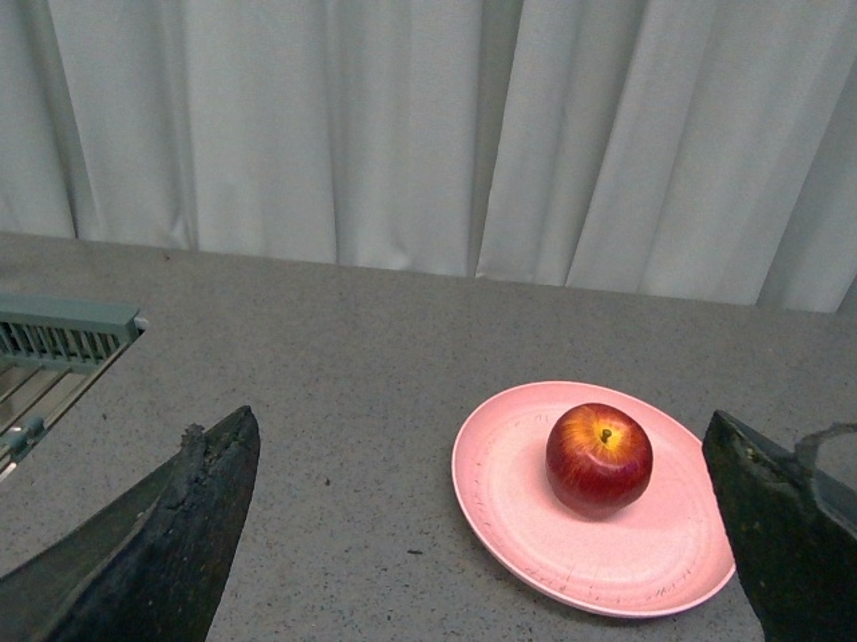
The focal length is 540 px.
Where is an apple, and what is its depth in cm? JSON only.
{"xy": [599, 459], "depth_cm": 38.1}
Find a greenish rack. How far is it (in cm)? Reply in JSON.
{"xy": [54, 340], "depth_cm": 65.1}
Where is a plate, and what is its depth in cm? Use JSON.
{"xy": [510, 515], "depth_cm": 41.3}
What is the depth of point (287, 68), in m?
0.628
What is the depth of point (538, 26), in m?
0.565
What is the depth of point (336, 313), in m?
0.658
